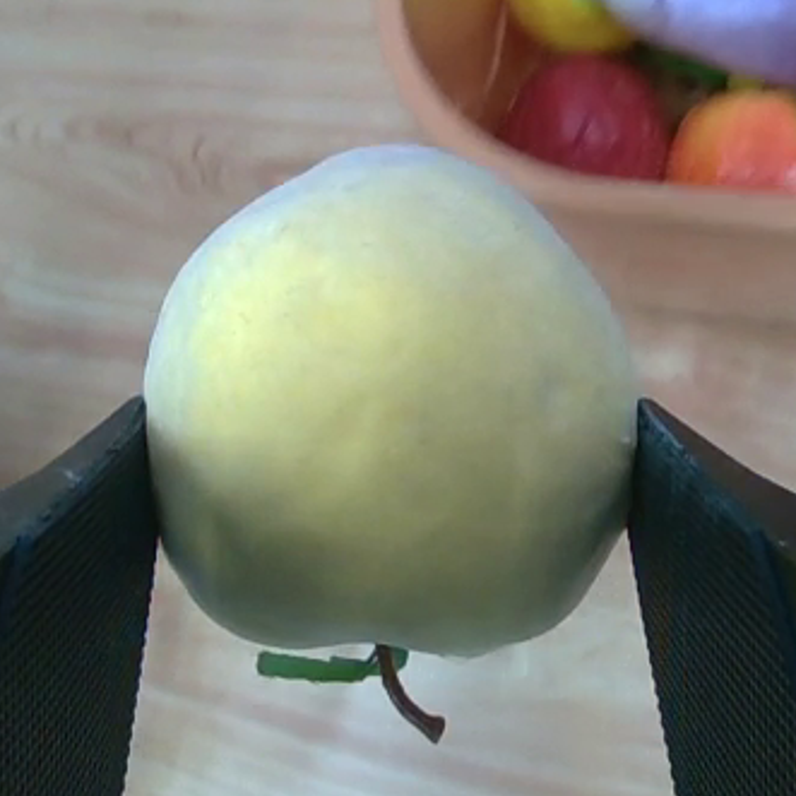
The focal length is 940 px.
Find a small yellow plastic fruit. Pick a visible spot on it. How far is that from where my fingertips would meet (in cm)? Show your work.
Where the fingertips would meet: pixel (401, 424), depth ≈ 14.9 cm
Small yellow plastic fruit: pixel (395, 378), depth ≈ 11.3 cm
Forward = object depth − fingertip depth = 11.3 − 14.9 = -3.6 cm
Right of the fingertips ≈ 0.0 cm
Down from the fingertips ≈ -1.0 cm
Straight-line distance = √(forward² + right² + down²) = √((-3.6)² + 0.0² + (-1.0)²) = 3.7 cm
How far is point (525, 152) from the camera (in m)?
0.332
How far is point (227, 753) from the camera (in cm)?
37.7
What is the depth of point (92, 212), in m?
0.467
